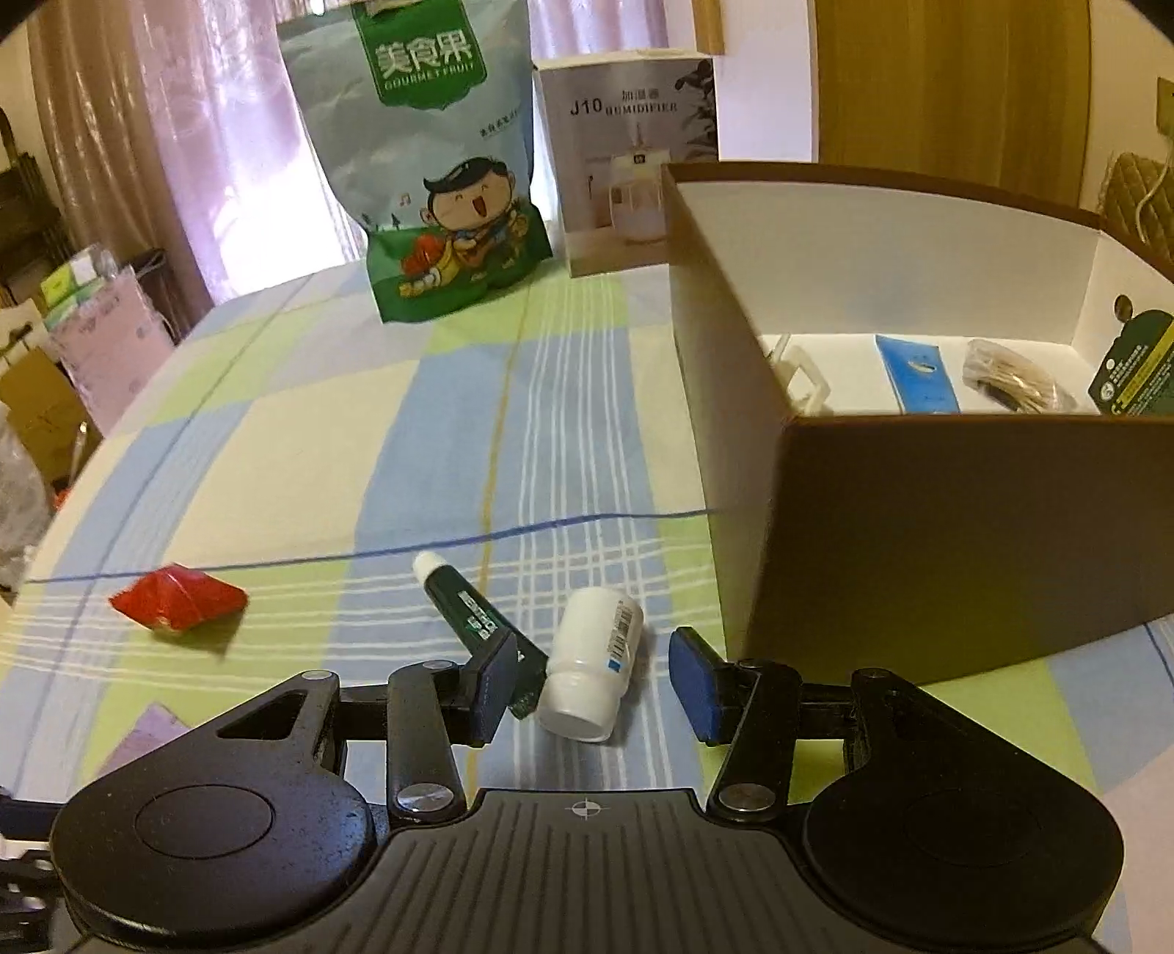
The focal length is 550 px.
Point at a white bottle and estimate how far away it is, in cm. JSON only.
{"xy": [596, 665], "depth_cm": 16.4}
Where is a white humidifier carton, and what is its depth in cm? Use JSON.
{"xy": [624, 147], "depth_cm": 34.8}
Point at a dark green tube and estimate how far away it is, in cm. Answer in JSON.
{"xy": [463, 606], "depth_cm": 20.1}
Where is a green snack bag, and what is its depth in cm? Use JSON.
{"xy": [434, 169], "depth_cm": 33.2}
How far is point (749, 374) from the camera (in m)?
0.113
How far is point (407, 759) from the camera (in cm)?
6.5
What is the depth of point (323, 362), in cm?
38.5
